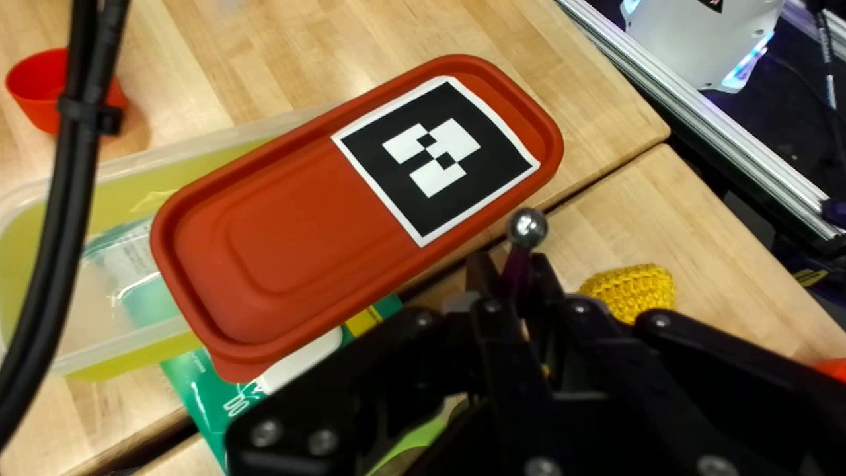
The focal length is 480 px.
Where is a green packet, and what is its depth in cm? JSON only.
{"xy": [215, 398], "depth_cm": 30.3}
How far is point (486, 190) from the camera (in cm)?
28.3
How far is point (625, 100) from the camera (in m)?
0.478
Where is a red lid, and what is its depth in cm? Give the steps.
Pixel: (301, 232)
Edge pixels: (180, 307), (524, 92)
Size in the image = √((524 − 180)² + (307 − 92)²) = 406 px
True size ≈ 23.4 cm
Distance from the camera = focal length × true size ÷ size in the image = 480 × 23.4 ÷ 406 = 27.7 cm
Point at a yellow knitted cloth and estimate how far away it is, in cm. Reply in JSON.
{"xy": [636, 289], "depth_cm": 33.1}
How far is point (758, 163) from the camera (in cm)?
55.0
